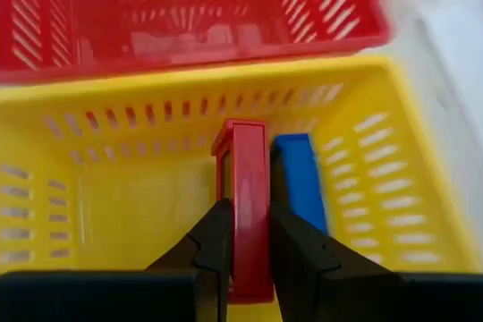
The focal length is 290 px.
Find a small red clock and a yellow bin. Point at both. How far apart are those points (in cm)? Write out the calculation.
Small red clock: pixel (241, 151), depth: about 10.0 cm
Yellow bin: pixel (83, 189), depth: about 13.7 cm
Difference in the image plane: about 7.4 cm
Depth difference = 13.7 - 10.0 = 3.7 cm
Distance = sqrt(difference in the image plane^2 + depth difference^2) = sqrt(7.4^2 + 3.7^2) = 8.3 cm
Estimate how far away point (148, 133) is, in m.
0.122
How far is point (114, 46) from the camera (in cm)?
16.2
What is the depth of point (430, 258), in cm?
10.5
